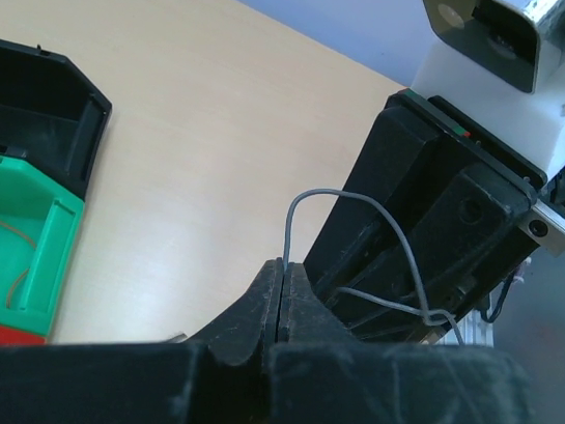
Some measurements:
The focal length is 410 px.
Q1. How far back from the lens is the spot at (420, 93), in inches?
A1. 5.9in.

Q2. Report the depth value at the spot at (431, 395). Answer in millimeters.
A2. 30mm.

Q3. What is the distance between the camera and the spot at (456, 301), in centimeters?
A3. 16.1cm.

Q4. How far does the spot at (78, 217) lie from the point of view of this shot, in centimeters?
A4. 36.2cm.

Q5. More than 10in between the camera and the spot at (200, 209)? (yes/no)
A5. Yes.

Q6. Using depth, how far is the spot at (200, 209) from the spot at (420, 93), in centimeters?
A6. 32.5cm.

